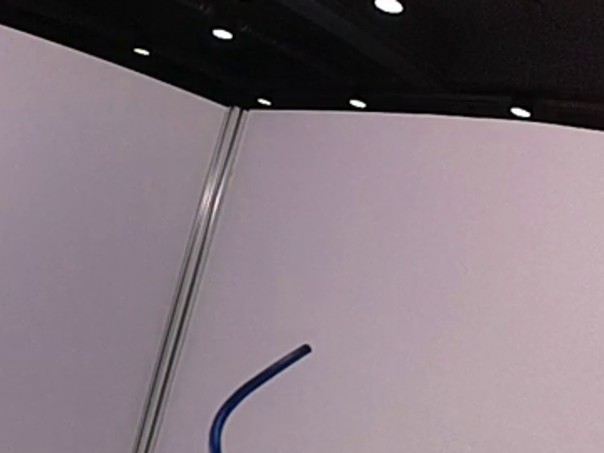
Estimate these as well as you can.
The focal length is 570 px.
Question: The spot at (204, 191) is how far from the camera? Measure in centimeters. Digits only.
Answer: 105.6

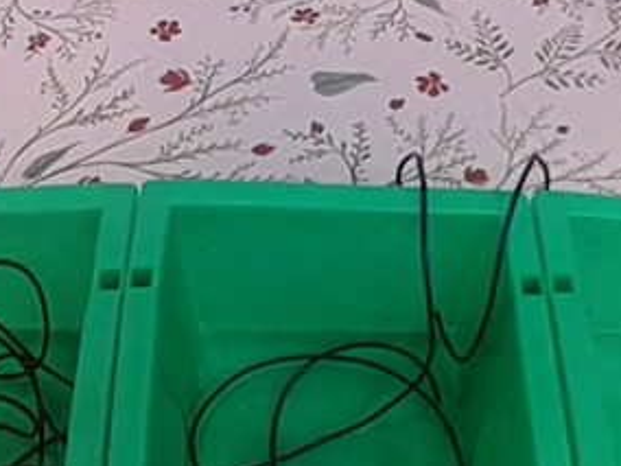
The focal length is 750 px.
Question: The spot at (176, 84) is how far from the camera? Measure in centimeters. Digits only.
Answer: 36.2

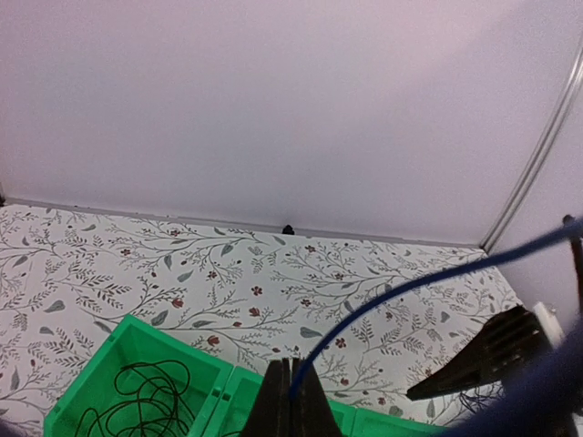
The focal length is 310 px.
Question: The spot at (305, 206) is how far from the camera? Measure in centimeters. Digits only.
Answer: 58.6

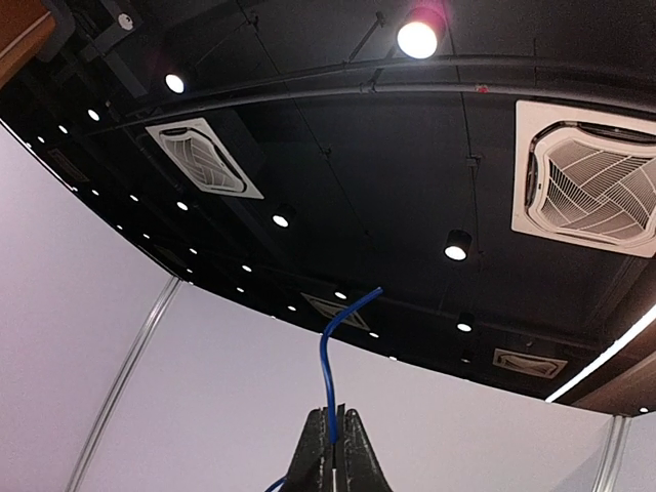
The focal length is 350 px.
Question: The spot at (291, 62) is how far from the camera? Measure in centimeters. Digits only.
Answer: 241.6

